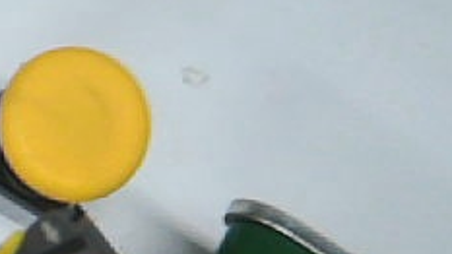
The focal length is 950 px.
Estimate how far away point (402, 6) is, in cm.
34.9
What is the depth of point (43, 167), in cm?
22.6
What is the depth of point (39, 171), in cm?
22.5
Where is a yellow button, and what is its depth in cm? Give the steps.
Pixel: (74, 113)
Endpoints: (0, 124), (148, 124)
Size in pixels = 148 − 0 = 148 px
Physical size ≈ 3.6 cm
Depth = focal length × physical size / size in pixels = 950 × 3.6 / 148 = 23.1 cm
